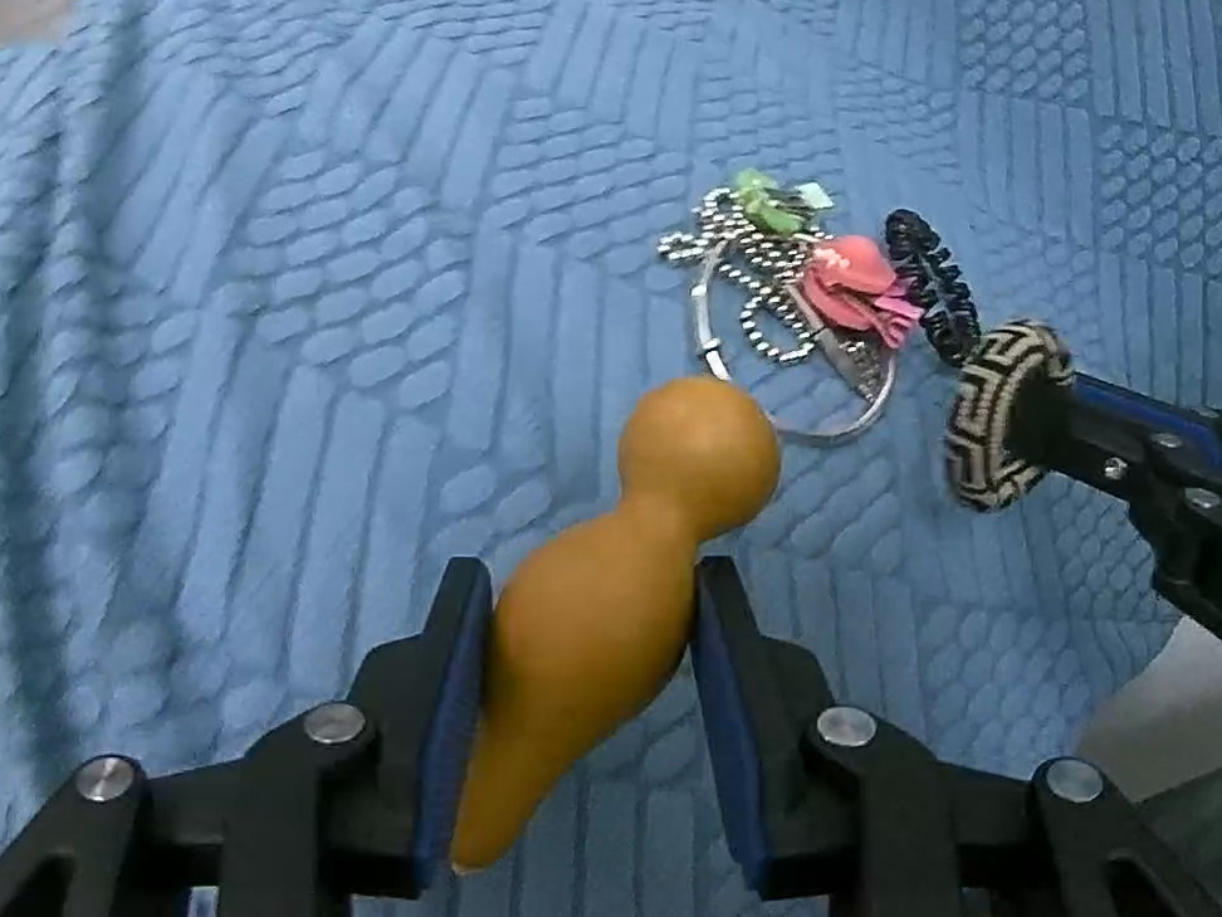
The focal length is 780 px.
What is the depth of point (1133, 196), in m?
0.256
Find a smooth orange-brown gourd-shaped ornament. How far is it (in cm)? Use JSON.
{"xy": [592, 622], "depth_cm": 10.2}
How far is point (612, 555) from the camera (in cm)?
10.9
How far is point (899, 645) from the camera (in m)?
0.172
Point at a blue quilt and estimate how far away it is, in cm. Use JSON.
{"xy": [138, 350], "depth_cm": 14.8}
